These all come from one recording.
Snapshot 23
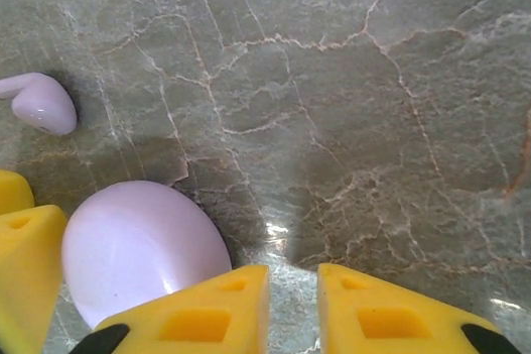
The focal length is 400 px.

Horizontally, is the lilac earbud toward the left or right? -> Left
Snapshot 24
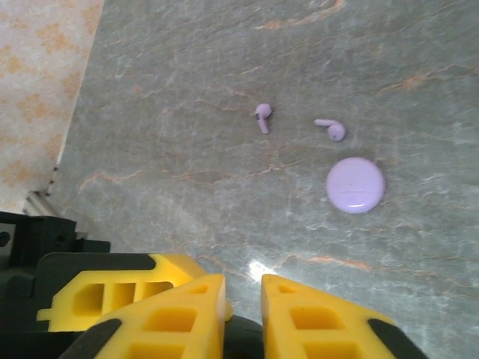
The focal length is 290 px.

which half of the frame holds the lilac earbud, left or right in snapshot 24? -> Right
